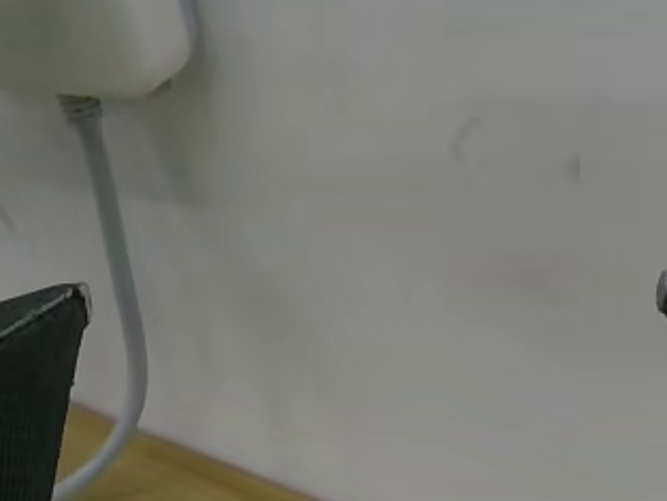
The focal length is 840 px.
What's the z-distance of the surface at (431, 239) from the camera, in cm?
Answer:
24
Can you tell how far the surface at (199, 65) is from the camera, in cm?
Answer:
23
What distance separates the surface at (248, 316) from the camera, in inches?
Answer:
11
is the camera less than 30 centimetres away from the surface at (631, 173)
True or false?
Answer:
true
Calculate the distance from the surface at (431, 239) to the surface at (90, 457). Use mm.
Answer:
169
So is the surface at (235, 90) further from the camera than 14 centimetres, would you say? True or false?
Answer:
true
